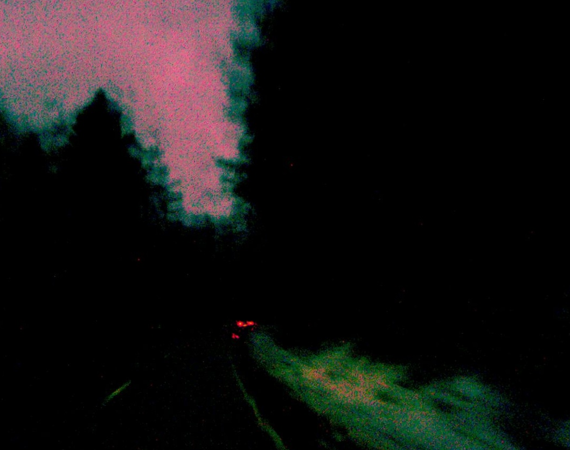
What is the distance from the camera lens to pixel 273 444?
6.60 meters

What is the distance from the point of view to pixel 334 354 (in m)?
15.3

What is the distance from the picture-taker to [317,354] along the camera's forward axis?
54.1 ft

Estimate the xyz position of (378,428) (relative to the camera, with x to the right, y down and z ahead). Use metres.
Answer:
(1.20, 2.61, 6.92)

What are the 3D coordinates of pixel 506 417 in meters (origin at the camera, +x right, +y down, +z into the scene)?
(2.53, 2.22, 6.51)

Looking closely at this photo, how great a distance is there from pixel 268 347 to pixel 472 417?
65.6 ft

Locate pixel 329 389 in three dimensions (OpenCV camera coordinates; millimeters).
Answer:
(923, 3371, 10976)

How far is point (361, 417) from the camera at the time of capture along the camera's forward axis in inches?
304

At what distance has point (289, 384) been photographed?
36.1 feet

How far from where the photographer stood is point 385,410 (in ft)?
28.5

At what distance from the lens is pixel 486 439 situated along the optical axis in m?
6.27

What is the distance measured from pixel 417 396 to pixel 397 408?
0.35m

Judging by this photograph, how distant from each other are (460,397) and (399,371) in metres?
2.78

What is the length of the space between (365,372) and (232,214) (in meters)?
29.2

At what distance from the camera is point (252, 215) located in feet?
94.9

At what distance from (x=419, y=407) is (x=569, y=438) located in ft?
10.0

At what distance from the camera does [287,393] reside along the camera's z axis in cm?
1009
